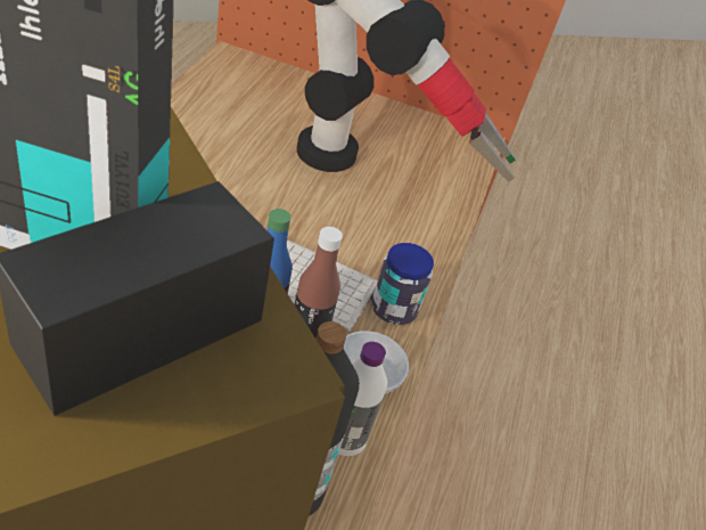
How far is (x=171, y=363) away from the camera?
348mm

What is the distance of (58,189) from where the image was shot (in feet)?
1.130

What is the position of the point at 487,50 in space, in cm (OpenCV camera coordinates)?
(28.4, -45.2, 160.4)

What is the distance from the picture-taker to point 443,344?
2.312 meters

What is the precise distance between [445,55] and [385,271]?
0.374 meters

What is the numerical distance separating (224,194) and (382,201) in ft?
3.659

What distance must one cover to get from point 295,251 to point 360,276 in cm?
12.0

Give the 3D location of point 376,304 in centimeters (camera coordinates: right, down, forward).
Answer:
(3.8, 6.5, 122.1)

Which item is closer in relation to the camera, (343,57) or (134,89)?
(134,89)

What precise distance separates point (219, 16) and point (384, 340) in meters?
0.986

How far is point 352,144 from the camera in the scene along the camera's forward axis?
1519 mm

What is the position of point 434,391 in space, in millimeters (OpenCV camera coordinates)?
(234, 363, 2173)

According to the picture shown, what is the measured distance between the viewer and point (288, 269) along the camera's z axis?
1.063 m

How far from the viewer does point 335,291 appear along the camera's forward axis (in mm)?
1053

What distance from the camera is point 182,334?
13.38 inches

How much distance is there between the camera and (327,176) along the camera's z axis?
58.47 inches

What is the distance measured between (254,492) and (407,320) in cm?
85.6

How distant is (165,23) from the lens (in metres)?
0.307

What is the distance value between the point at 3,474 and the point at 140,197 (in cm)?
13.0
